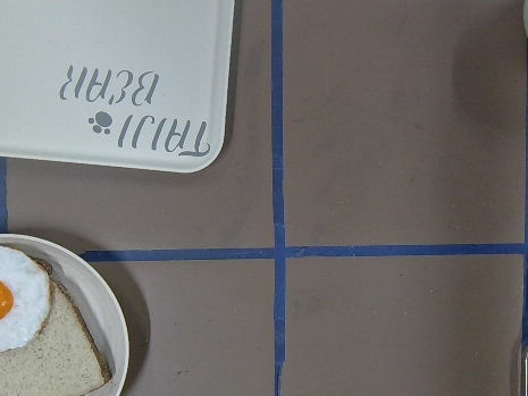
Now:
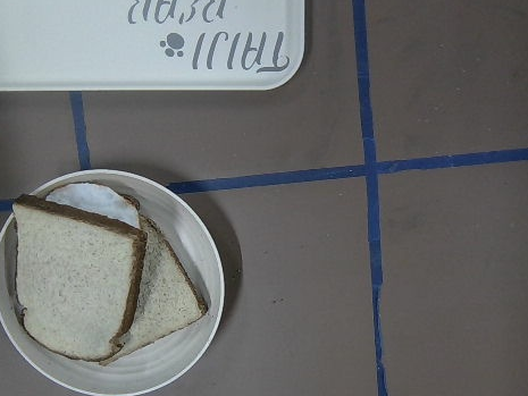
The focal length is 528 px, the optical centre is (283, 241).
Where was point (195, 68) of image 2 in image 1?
[121, 146]
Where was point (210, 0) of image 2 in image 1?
[140, 86]
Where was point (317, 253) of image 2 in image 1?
[224, 328]
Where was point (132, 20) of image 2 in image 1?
[63, 96]
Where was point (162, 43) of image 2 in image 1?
[91, 120]
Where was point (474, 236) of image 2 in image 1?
[370, 321]
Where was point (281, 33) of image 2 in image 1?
[204, 122]
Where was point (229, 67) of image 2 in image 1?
[153, 148]
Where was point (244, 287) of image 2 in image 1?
[151, 357]
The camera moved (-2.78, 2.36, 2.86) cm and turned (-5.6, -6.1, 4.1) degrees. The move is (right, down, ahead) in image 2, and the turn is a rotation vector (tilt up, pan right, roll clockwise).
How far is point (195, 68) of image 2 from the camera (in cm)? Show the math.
Match in image 1: (121, 146)
Lens distortion: small
With the camera's turn undone = (121, 146) rotated by (5.6, 6.1, -4.1) degrees = (170, 105)
Parallax in y = 105 − 68 = 37 px
Pixels from centre = 105 − 241 = -136 px
Depth = (focal length × move down − pixels from centre × move ahead) ÷ parallax = (528 × 2.36 − (-136) × 2.86) ÷ 37 = (1246.08 − (-388.96)) ÷ 37 = 1635.04 ÷ 37 = 44.2 cm
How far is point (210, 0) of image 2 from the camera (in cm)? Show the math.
Match in image 1: (140, 86)
Lens distortion: small
With the camera's turn undone = (140, 86) rotated by (5.6, 6.1, -4.1) degrees = (183, 42)
Parallax in y = 42 − 0 = 42 px
Pixels from centre = 42 − 241 = -199 px
Depth = (focal length × move down − pixels from centre × move ahead) ÷ parallax = (528 × 2.36 − (-199) × 2.86) ÷ 42 = (1246.08 − (-569.14)) ÷ 42 = 1815.22 ÷ 42 = 43.2 cm
